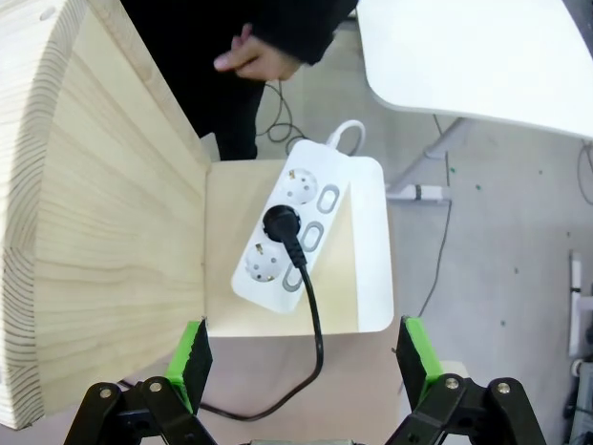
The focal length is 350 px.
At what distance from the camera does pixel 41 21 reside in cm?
9.7

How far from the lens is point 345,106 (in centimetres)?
141.7

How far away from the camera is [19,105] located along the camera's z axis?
9.0cm

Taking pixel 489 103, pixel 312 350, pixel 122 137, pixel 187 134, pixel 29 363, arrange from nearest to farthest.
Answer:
pixel 29 363
pixel 122 137
pixel 187 134
pixel 312 350
pixel 489 103

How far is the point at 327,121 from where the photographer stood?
4.591 feet

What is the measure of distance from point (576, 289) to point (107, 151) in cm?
185.0

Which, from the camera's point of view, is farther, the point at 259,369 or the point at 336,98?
the point at 336,98

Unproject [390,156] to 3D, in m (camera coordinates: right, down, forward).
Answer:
(0.385, -0.275, 1.376)

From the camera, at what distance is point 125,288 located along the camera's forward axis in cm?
17.6

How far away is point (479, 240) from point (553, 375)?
80.0cm

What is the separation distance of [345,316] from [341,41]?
4.952ft

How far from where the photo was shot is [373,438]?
14.94 inches

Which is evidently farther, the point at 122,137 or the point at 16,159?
the point at 122,137

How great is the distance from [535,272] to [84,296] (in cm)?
166.4

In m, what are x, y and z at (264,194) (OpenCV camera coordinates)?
(-0.036, -0.031, 0.383)

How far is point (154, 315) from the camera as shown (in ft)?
0.710

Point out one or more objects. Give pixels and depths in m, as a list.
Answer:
- power strip (316, 213): 0.339 m

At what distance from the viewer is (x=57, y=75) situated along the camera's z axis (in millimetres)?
108
